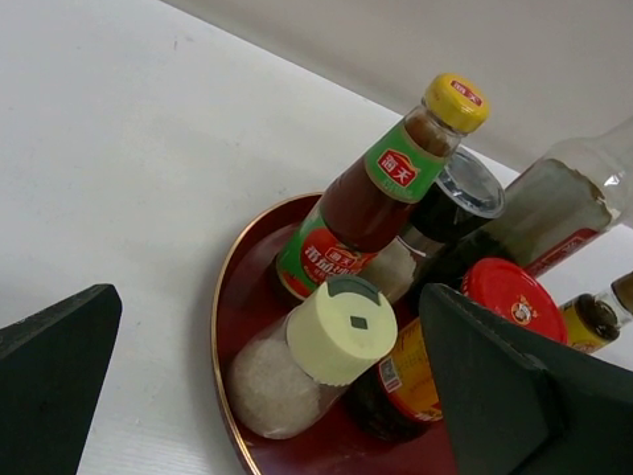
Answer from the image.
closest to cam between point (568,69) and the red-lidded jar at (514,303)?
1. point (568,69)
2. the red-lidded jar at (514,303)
2.
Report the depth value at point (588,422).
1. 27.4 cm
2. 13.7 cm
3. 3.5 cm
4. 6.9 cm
4.
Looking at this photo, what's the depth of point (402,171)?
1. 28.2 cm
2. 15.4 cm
1.
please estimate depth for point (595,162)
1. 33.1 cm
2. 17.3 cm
1.
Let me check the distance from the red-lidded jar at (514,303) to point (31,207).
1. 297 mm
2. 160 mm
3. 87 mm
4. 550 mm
1.
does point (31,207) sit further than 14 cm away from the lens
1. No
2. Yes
2.
